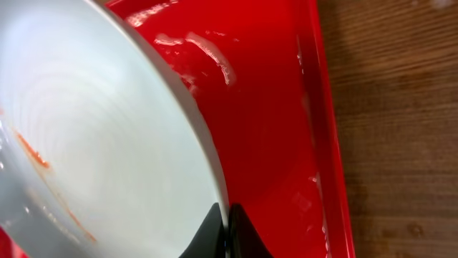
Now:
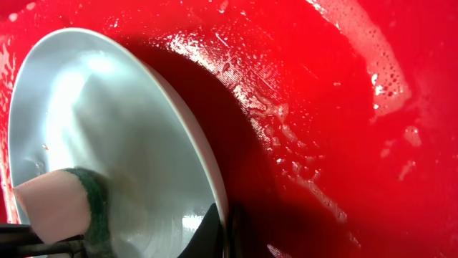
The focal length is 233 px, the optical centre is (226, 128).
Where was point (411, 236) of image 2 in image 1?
[246, 131]
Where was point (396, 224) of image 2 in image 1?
[241, 128]
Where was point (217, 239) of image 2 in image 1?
on the gripper
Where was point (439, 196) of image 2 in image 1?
[251, 112]
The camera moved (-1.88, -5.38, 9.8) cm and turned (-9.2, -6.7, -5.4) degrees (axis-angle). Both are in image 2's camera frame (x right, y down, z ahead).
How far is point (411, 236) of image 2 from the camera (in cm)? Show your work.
Match in image 1: (246, 131)
Lens distortion: small
Corrected for the turn = (246, 131) rotated by (9.2, 6.7, 5.4) degrees = (276, 96)
Shift in y = 96 - 236 = -140 px
Pixels from centre = 96 - 128 = -32 px
Depth = (focal length * move down - pixels from centre * move ahead) / shift = (233 * (-5.38) - (-32) * 9.8) / (-140) = (-1253.54 - (-313.6)) / (-140) = -939.94 / (-140) = 6.7 cm
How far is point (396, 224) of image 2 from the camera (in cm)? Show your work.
Match in image 1: (241, 128)
Lens distortion: small
Corrected for the turn = (241, 128) rotated by (9.2, 6.7, 5.4) degrees = (271, 93)
Shift in y = 93 - 224 = -131 px
Pixels from centre = 93 - 128 = -35 px
Depth = (focal length * move down - pixels from centre * move ahead) / shift = (233 * (-5.38) - (-35) * 9.8) / (-131) = (-1253.54 - (-343)) / (-131) = -910.54 / (-131) = 7.0 cm
